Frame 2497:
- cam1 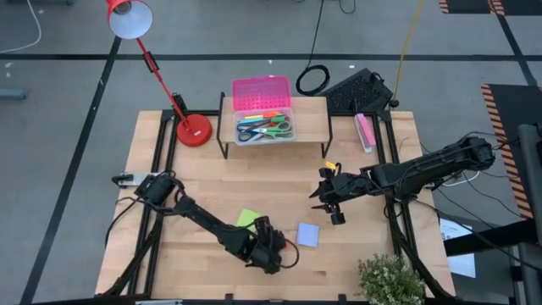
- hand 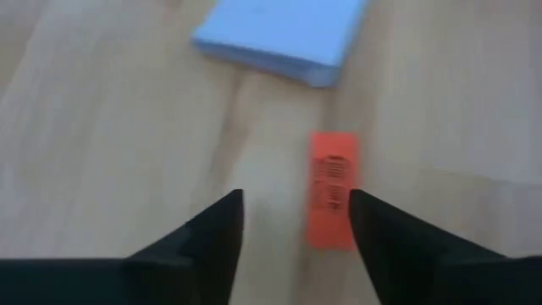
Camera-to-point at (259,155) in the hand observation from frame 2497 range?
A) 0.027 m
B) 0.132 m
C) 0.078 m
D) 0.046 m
B
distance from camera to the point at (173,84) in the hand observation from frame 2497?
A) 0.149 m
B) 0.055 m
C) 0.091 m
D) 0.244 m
A
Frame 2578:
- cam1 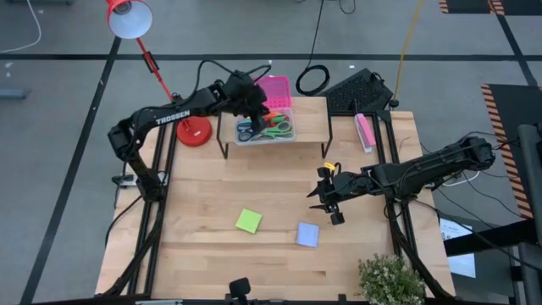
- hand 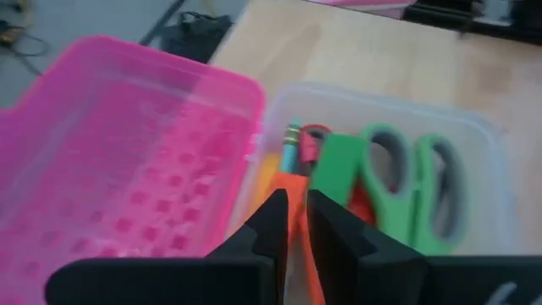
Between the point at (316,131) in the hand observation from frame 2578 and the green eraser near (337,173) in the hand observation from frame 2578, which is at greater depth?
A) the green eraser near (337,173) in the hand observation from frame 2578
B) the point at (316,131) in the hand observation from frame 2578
B
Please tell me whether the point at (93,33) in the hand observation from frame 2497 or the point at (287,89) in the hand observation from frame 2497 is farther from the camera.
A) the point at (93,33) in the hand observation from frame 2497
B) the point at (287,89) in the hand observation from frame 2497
A
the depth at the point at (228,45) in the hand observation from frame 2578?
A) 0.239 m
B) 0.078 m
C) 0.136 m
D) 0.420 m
A
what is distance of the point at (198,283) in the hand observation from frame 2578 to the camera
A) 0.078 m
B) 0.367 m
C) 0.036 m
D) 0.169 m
C
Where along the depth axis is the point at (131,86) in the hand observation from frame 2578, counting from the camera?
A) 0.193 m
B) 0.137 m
A
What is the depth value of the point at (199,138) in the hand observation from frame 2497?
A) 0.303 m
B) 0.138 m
B
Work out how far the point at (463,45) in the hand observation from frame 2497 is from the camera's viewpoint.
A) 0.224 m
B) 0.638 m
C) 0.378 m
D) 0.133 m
D
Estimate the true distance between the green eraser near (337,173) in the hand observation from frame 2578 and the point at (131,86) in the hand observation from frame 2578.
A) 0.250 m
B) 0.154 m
B
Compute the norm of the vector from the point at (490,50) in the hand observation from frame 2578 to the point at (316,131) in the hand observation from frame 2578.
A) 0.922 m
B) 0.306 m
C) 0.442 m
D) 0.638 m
C
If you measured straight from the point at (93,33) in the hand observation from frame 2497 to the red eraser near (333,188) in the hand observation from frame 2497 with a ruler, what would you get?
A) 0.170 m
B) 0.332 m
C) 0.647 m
A
